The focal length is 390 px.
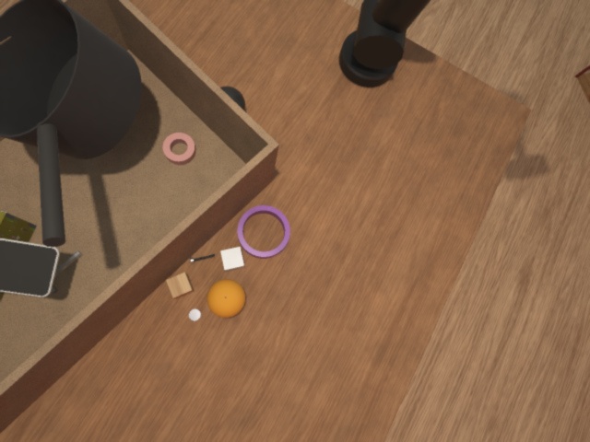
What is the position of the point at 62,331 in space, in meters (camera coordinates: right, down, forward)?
(-0.293, 0.140, 0.496)

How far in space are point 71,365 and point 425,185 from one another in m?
0.706

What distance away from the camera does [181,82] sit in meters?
0.684

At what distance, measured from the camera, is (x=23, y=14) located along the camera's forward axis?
56.3 cm

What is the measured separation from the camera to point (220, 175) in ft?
2.436

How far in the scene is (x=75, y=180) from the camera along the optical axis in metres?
0.708

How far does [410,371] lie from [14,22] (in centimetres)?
83.5

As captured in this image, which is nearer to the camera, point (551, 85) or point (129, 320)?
point (129, 320)

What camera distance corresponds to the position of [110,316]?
0.586 metres

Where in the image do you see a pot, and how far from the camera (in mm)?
[44,81], 649 mm

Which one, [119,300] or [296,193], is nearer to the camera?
[119,300]

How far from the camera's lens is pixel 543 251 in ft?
5.080

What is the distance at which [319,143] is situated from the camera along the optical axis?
78.6 cm

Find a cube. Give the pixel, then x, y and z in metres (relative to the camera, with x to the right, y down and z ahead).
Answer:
(180, 285), at (-0.192, 0.108, 0.659)

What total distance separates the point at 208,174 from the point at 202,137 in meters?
0.076

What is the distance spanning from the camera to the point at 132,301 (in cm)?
62.1

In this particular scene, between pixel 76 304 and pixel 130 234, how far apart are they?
14.2 centimetres

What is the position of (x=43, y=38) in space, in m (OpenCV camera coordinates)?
(-0.386, -0.281, 0.607)

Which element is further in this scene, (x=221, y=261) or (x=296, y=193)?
(x=296, y=193)
